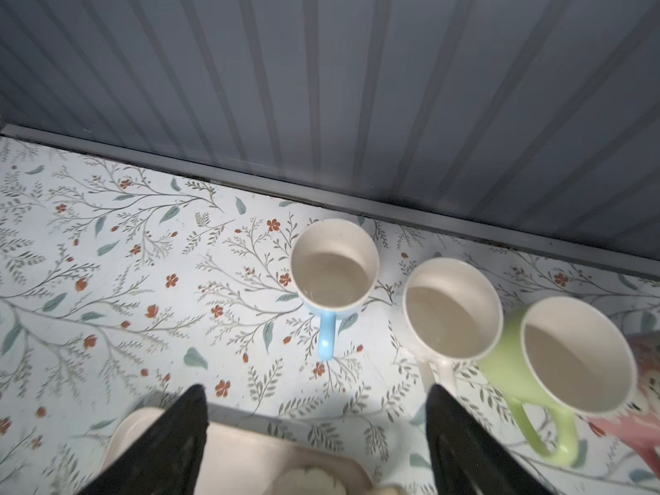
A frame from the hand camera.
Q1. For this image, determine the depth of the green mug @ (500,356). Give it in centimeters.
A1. I'd say 25.6 centimeters.

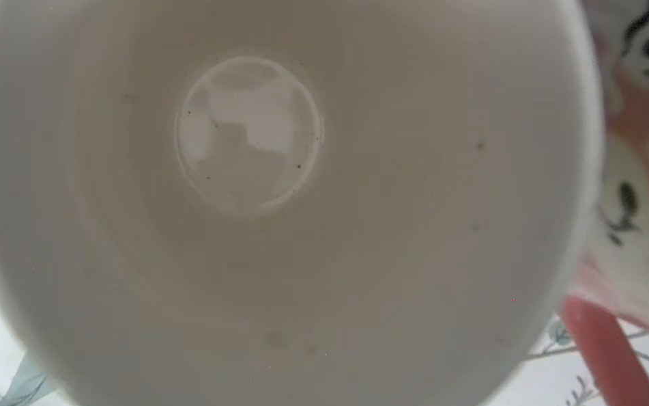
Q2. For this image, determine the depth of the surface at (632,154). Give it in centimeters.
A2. I'd say 8.2 centimeters.

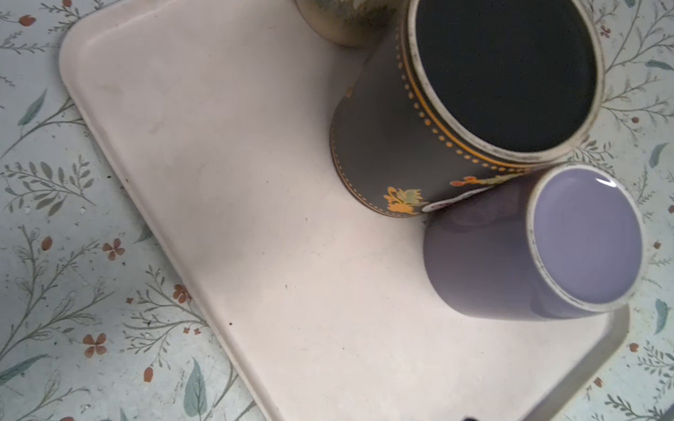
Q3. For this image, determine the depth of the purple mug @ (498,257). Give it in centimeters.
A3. I'd say 21.2 centimeters.

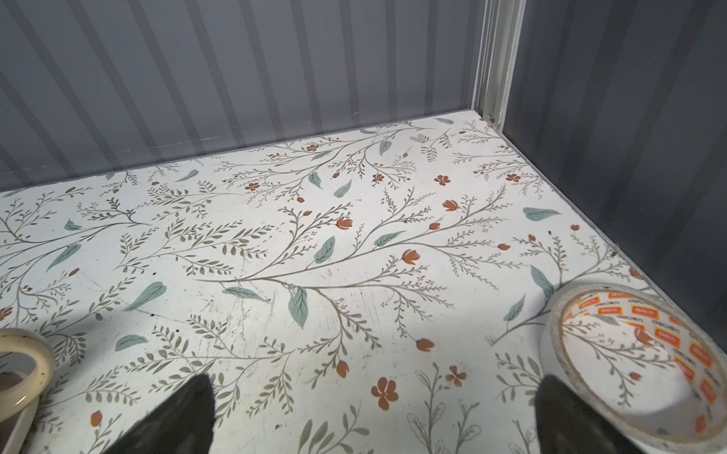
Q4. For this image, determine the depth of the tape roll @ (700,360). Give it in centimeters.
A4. I'd say 17.8 centimeters.

